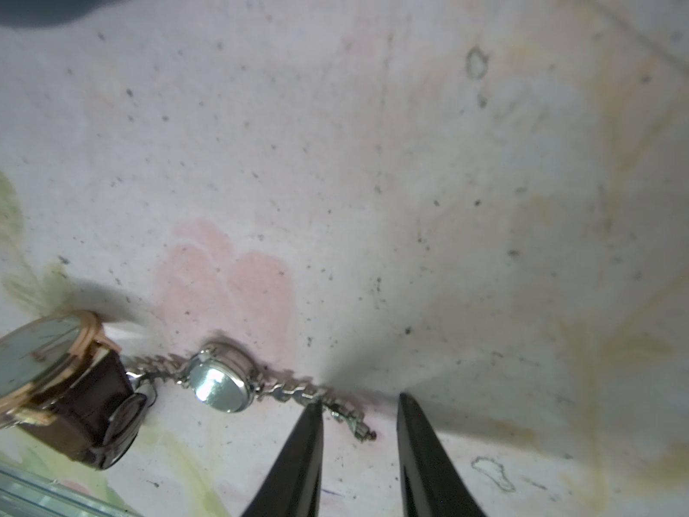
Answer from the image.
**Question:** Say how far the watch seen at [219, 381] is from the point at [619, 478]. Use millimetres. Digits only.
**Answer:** 129

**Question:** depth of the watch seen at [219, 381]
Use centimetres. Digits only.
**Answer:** 11

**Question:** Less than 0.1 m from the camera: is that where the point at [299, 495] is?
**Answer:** Yep

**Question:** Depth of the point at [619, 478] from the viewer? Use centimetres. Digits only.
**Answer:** 8

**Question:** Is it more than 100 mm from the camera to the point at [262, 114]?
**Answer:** Nope

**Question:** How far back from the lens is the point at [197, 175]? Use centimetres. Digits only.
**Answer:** 8

